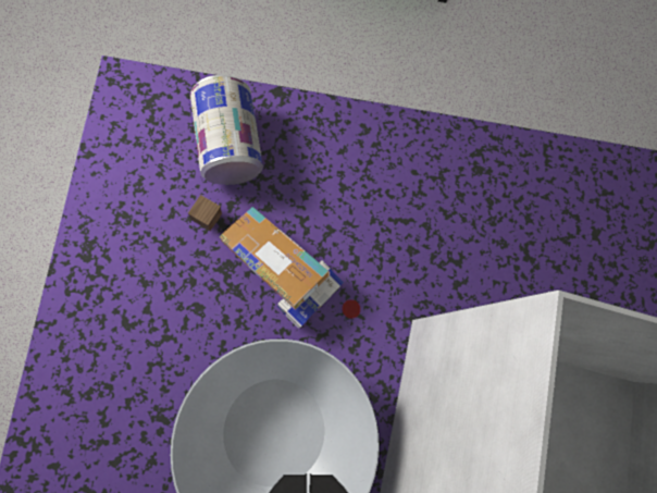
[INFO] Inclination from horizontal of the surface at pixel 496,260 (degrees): 0
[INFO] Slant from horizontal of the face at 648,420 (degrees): 90
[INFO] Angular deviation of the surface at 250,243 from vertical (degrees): 72
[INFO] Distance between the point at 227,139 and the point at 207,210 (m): 0.086
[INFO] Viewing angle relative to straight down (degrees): 17
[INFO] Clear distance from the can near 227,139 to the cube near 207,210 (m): 0.020
